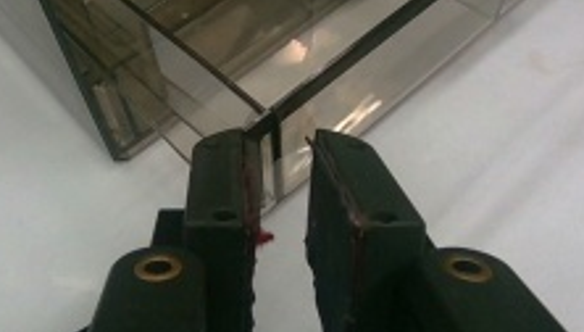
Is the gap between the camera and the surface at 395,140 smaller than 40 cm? Yes.
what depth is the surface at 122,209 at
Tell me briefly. That's 16.0 cm.
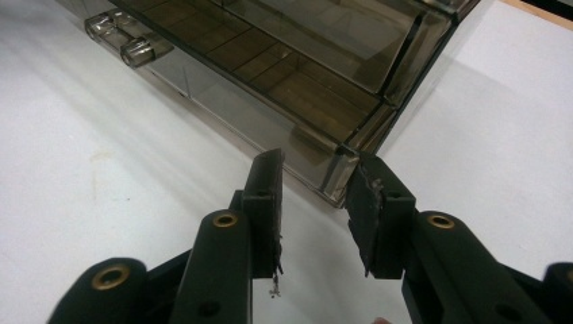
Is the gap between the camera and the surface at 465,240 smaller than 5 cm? No.
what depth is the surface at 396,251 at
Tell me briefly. That's 7.7 cm.
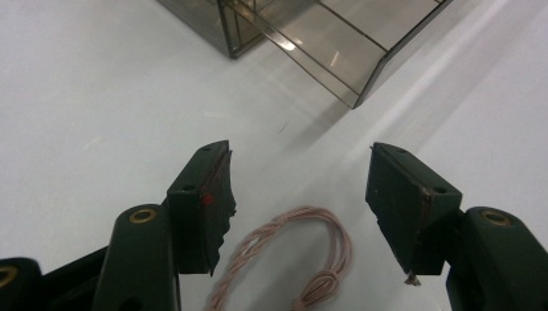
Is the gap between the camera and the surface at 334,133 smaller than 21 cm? Yes.
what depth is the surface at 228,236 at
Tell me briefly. That's 12.7 cm.
